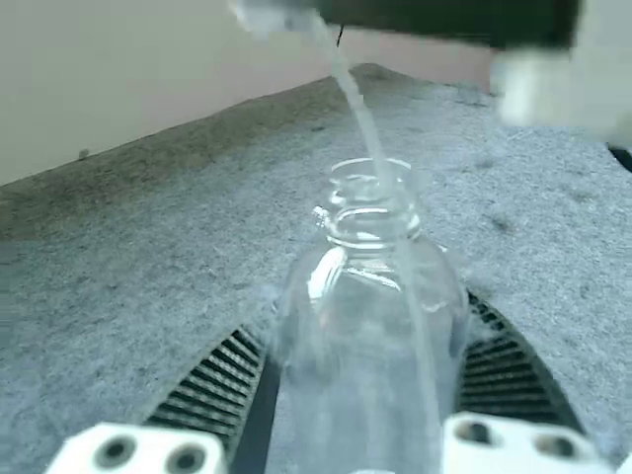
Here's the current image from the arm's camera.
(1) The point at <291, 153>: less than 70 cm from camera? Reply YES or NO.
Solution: YES
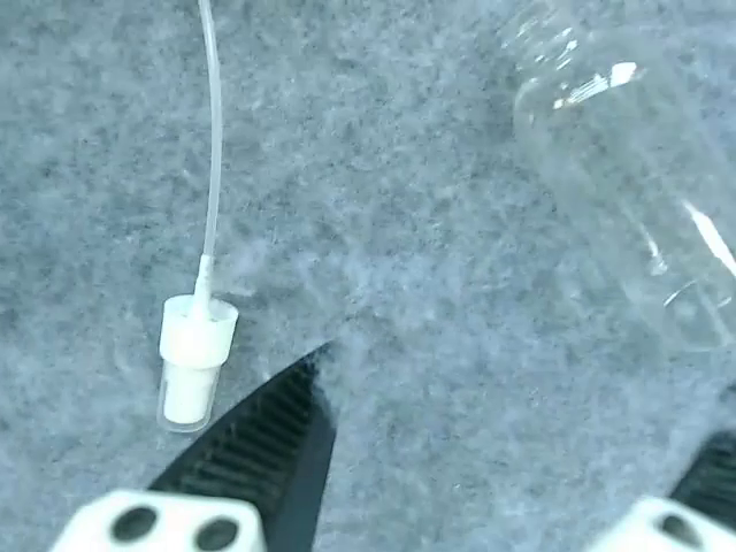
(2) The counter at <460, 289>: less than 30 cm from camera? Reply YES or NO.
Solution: YES
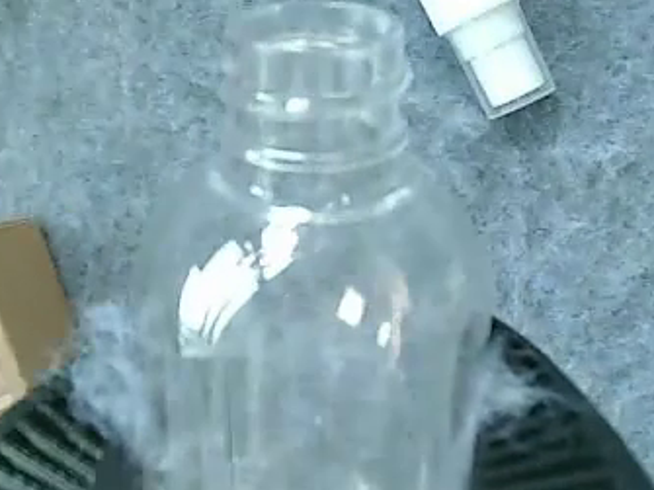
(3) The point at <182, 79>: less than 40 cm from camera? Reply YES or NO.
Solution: YES
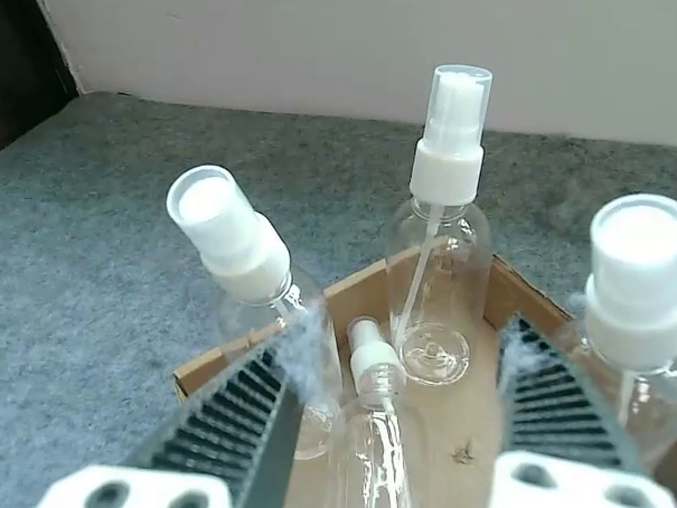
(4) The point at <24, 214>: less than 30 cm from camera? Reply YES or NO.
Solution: NO
